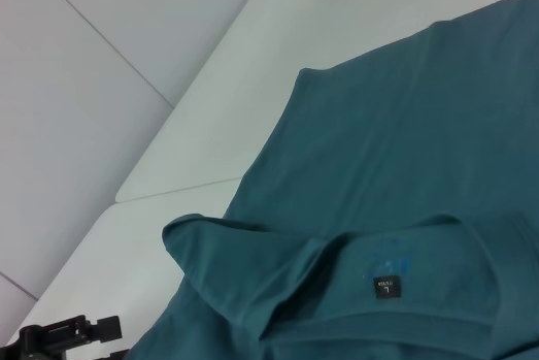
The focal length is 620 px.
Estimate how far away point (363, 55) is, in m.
0.679
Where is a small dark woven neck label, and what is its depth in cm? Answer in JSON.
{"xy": [385, 286], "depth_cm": 41.5}
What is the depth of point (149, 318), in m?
0.611
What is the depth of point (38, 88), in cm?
92.7
